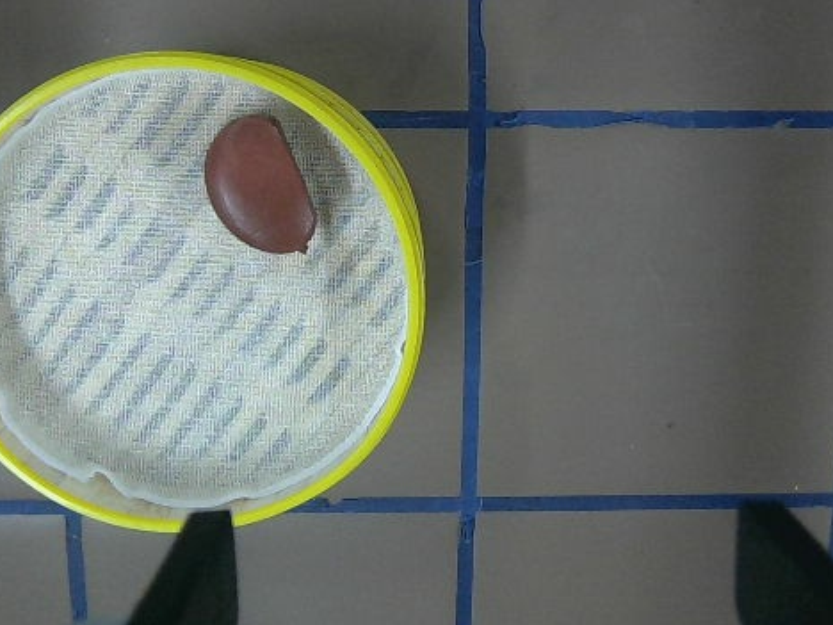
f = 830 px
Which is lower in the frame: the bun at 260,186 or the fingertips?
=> In the frame, the fingertips appear lower than the bun at 260,186.
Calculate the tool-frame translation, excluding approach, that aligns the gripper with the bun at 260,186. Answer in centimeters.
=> Shift 8.3 centimeters to the left and 5.5 centimeters up.
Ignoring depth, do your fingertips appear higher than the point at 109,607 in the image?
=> Yes.
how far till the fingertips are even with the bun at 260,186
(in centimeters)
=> That'd be 21.0 centimeters.
